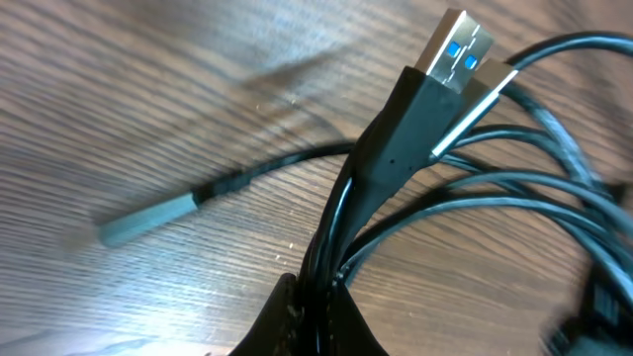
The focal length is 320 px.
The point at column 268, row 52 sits 16.3 centimeters from the camera.
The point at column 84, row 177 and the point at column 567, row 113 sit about 32.8 centimeters from each other.
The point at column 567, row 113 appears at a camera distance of 25.1 centimeters.
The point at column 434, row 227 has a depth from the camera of 24.0 centimeters.
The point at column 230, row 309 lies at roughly 20.1 centimeters from the camera.
